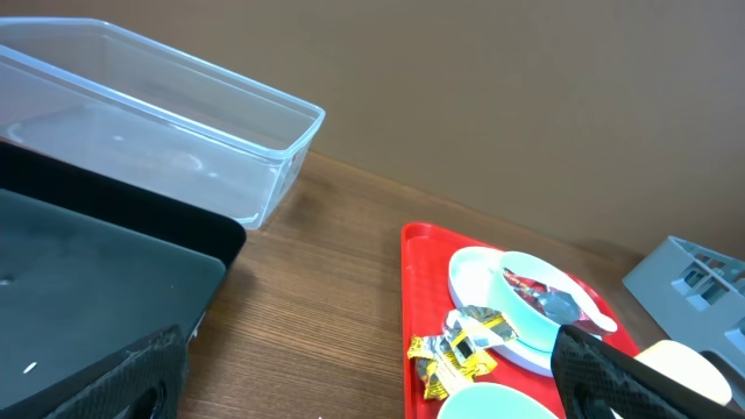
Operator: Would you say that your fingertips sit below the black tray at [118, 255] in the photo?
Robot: yes
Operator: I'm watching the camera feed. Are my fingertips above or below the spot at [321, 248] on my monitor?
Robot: below
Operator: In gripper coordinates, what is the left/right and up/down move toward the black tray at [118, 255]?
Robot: left 20.3 centimeters / down 9.2 centimeters
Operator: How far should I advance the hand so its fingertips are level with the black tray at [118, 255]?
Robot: 18.1 centimeters
